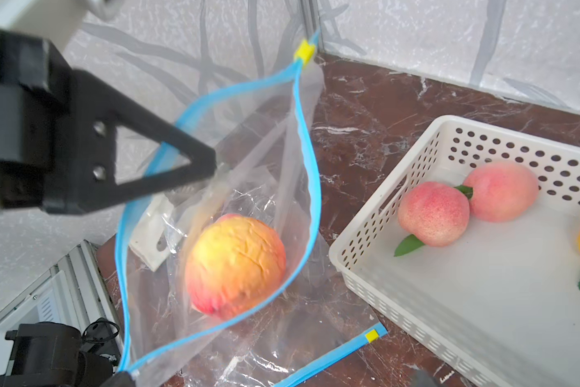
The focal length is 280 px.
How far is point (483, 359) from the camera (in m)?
0.297
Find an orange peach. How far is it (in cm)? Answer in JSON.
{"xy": [505, 186], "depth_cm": 31.9}
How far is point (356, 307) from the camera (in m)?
0.366
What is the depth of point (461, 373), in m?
0.289
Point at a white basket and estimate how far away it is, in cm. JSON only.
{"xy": [554, 347], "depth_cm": 28.3}
